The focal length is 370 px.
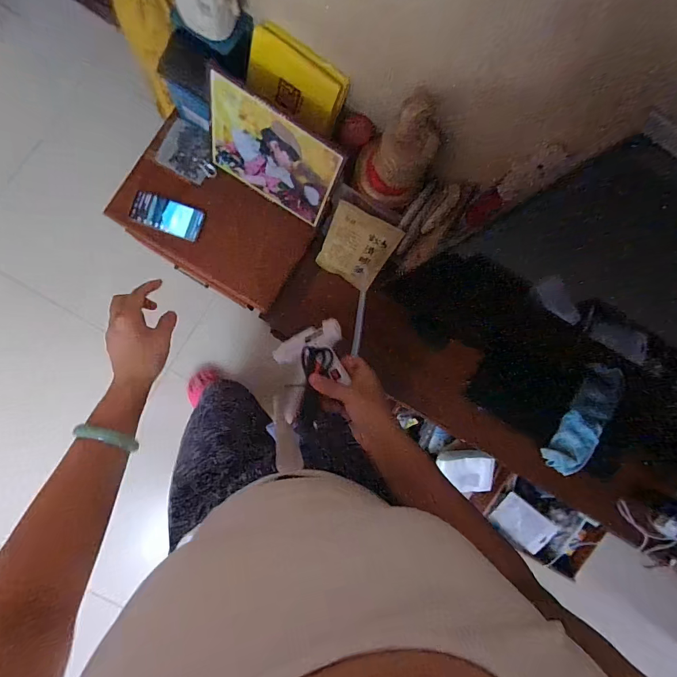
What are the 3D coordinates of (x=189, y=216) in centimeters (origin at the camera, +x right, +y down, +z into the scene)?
(-35.1, -28.8, 87.1)

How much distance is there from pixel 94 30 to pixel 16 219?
0.758m

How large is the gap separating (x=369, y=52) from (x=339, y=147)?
17.6cm

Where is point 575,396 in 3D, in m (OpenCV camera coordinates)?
(0.641, 0.158, 0.997)

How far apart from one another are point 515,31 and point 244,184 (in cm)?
60.4

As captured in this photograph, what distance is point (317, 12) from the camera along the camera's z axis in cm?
70.4

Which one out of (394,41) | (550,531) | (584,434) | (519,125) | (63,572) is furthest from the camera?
(550,531)

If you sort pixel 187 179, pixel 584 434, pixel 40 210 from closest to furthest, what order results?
pixel 187 179, pixel 584 434, pixel 40 210

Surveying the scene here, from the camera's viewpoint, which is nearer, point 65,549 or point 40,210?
point 65,549

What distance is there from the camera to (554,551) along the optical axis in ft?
4.335

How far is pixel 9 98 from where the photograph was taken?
1.423 metres

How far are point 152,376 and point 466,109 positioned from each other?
0.705 metres

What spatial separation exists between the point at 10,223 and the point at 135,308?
141.7 cm

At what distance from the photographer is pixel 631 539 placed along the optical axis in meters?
1.199

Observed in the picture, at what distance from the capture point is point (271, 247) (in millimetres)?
935

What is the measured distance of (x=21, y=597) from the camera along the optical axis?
320mm

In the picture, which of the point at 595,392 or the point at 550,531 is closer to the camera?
the point at 595,392

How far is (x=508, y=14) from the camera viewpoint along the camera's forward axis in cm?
55.7

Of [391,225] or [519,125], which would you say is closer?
[519,125]

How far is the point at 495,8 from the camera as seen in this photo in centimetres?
56.9

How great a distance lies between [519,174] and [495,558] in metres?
0.599

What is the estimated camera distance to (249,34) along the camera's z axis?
2.306 feet

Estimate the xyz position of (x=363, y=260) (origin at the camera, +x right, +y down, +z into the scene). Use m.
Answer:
(0.063, -0.195, 0.924)
